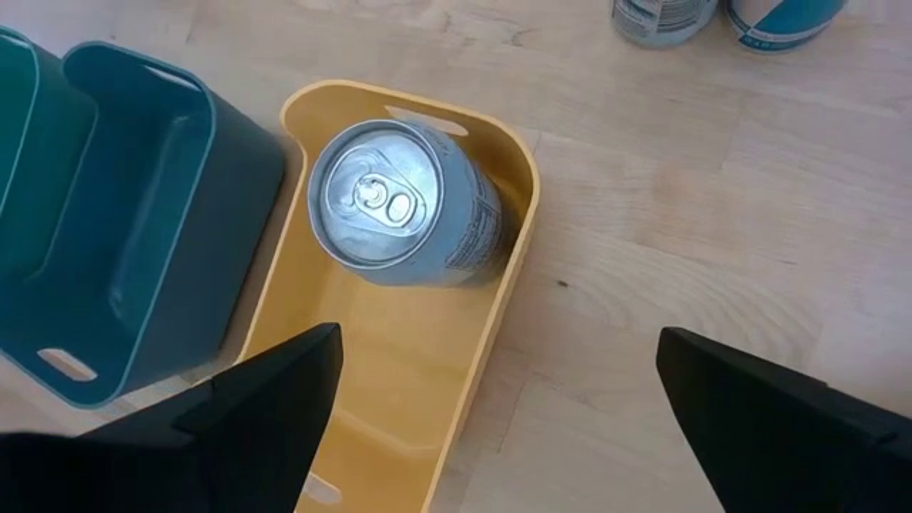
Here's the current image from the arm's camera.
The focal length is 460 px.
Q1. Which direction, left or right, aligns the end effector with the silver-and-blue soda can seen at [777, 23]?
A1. Right

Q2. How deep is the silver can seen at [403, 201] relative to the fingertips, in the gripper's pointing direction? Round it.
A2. 0.06 meters

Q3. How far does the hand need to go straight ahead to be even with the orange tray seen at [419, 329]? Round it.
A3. 0.16 meters

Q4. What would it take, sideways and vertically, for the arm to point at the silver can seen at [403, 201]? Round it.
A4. Left: 0.03 meters; up: 0.02 meters

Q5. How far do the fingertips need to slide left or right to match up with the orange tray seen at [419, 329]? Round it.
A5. Left: 0.03 meters

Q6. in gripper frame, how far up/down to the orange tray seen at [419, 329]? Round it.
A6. Down: 0.09 meters

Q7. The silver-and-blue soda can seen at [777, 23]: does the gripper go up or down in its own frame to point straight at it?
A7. Up

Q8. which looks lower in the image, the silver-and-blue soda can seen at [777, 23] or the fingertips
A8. The fingertips

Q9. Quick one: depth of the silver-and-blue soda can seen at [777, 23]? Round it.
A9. 0.22 meters

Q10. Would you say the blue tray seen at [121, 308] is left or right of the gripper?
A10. Left

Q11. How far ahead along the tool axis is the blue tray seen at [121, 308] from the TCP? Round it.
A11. 0.23 meters

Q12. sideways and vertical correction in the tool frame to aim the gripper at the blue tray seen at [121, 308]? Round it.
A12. Left: 0.27 meters; down: 0.11 meters

